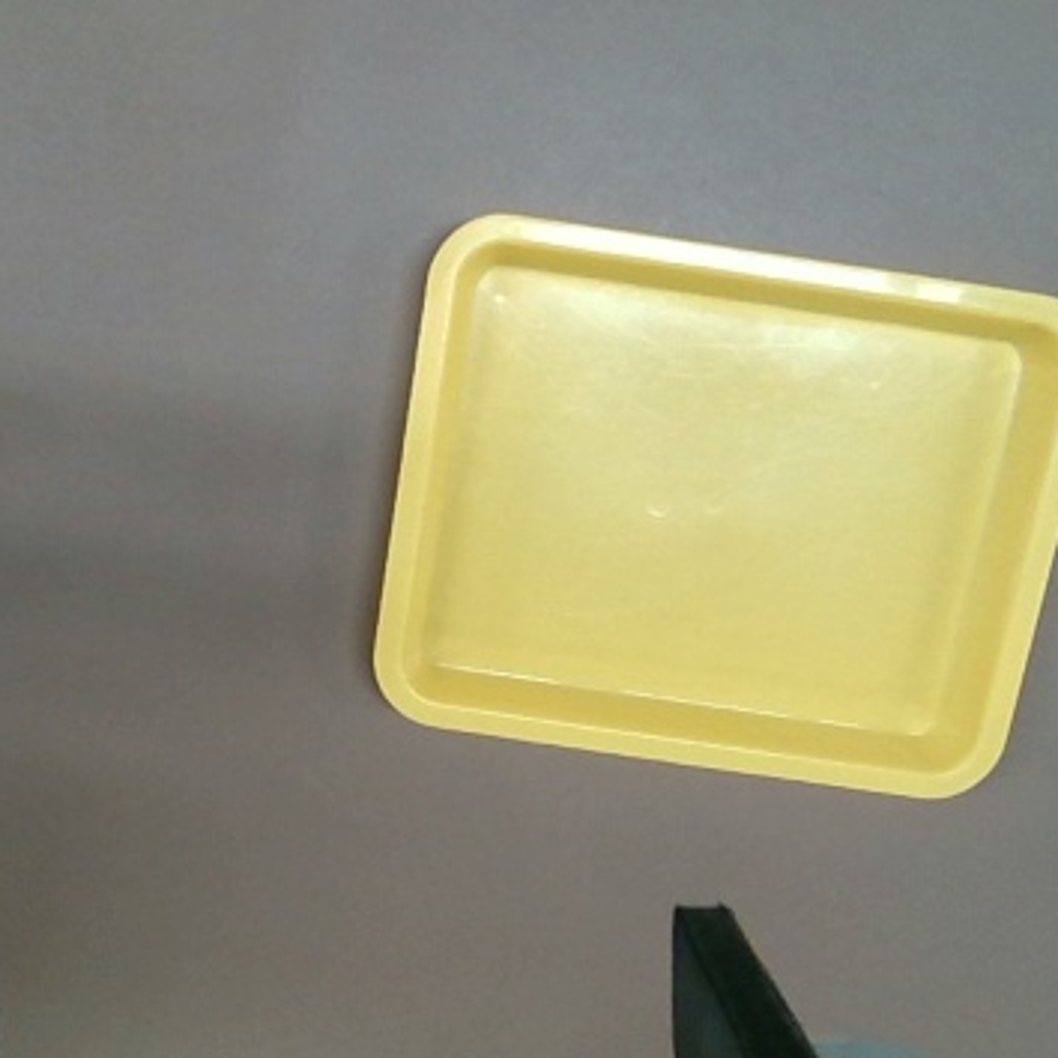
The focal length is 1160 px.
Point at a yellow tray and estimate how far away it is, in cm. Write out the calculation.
Position in the image: (733, 503)
Opposite edges: (404, 461), (1049, 556)
Size in pixels = √((1049 - 404)² + (556 - 461)²) = 652 px
Physical size ≈ 33.3 cm
Distance = focal length × physical size / size in pixels = 1160 × 33.3 / 652 = 59.2 cm
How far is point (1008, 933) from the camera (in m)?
0.647
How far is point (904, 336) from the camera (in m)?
0.590
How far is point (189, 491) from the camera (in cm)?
61.7
